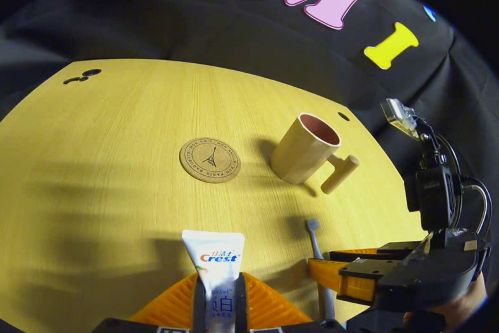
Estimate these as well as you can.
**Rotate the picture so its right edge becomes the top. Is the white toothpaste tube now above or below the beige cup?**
below

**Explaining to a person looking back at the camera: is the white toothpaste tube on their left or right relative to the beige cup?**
right

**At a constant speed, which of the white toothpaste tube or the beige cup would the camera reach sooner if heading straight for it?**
the white toothpaste tube

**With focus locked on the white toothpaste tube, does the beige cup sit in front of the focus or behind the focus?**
behind the focus

